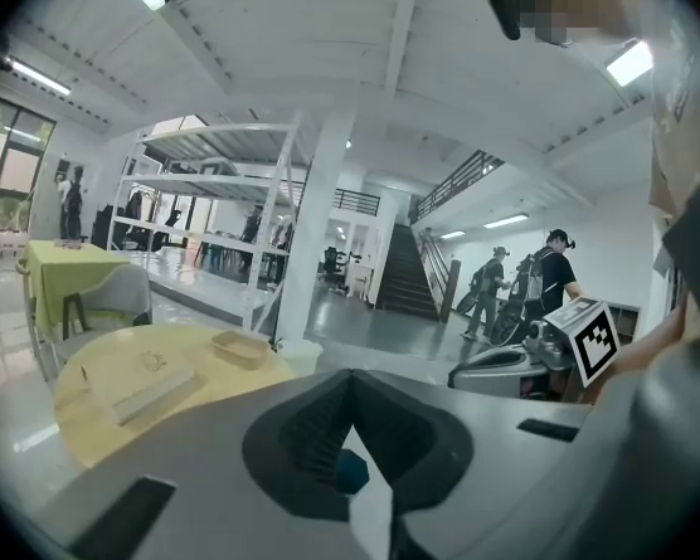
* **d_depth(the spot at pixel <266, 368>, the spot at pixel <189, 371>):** 0.15 m
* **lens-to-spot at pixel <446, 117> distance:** 1.46 m
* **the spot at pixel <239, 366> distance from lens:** 0.47 m
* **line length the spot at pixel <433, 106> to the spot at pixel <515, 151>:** 1.11 m
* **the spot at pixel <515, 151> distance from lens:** 1.48 m
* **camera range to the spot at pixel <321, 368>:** 1.80 m
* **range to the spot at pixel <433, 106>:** 1.41 m
